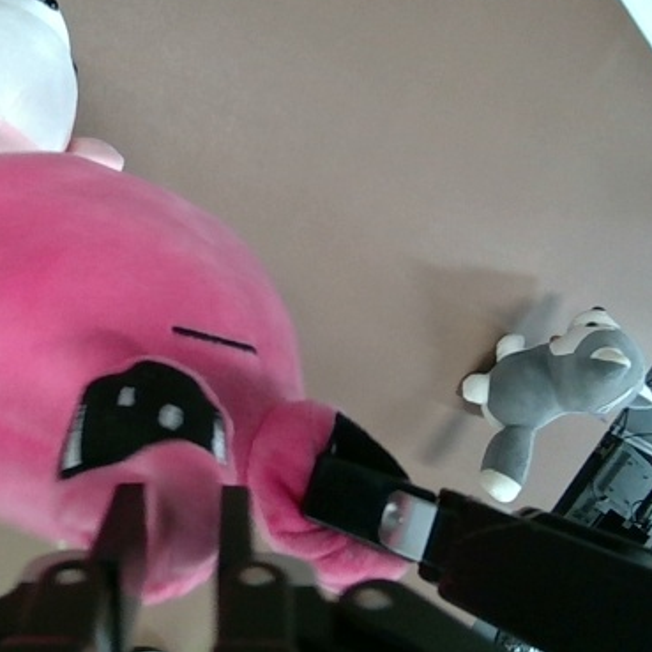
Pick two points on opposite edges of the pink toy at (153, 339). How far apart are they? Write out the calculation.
True span ≈ 12.9 cm
Edges: (48, 536), (217, 222)
Apparent span = √((217 − 48)² + (536 − 222)²) = 357 px
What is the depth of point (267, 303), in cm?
26.9
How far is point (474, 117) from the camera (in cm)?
73.0
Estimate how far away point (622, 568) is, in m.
0.22
